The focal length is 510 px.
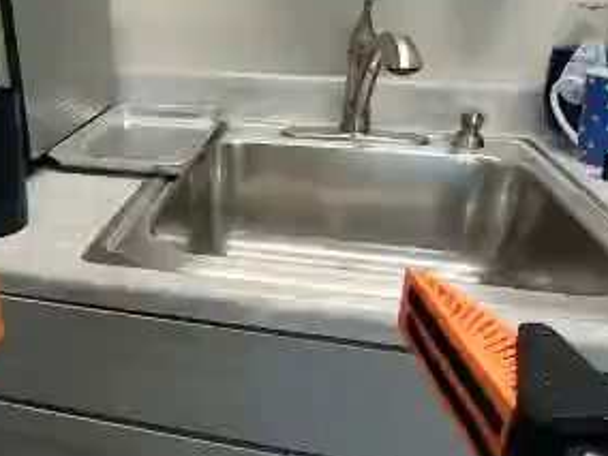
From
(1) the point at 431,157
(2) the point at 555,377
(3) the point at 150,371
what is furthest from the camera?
(1) the point at 431,157

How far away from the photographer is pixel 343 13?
0.973m

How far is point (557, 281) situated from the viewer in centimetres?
76.6

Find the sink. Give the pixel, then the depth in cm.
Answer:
(409, 185), 94.9 cm

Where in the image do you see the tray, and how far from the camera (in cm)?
(131, 138), 88.9 cm

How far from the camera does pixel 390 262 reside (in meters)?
0.966

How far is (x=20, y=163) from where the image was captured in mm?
546

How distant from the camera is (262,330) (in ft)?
1.745

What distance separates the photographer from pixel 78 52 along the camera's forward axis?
0.797 meters

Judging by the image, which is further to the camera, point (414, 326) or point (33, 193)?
point (33, 193)

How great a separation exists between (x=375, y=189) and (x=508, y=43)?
0.370 meters

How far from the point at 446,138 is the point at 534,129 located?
0.168m

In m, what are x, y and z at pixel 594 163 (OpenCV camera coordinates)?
(0.444, -0.106, 0.904)

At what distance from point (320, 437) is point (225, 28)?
0.753m

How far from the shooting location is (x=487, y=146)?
3.202 ft

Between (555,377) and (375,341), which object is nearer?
(555,377)

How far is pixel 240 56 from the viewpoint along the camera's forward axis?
1.009 metres

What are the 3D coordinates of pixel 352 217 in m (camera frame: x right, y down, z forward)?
(0.081, -0.022, 0.970)

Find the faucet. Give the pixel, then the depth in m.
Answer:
(365, 73), 0.869 m

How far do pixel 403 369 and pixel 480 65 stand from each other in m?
0.694
